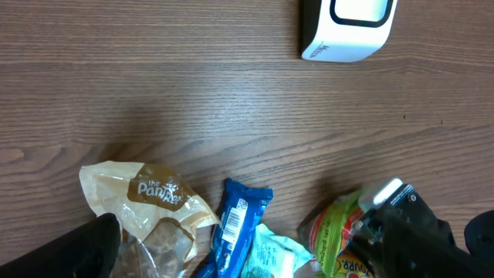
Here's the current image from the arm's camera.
Query: Along the gripper's pointing direction, how far is the fingertip plane from the green packet at pixel (279, 255)?
[A] 27 centimeters
[B] 13 centimeters
[C] 40 centimeters
[D] 19 centimeters
Result: [B] 13 centimeters
Query: Measure the sideways offset of the green packet at pixel (279, 255) from the jaws.
[A] 4 centimeters left
[B] 4 centimeters right
Result: [B] 4 centimeters right
Query: Using the camera on the wrist, should the hand be nudged up or down to point right at the green packet at pixel (279, 255)?
[A] up
[B] down
Result: [B] down
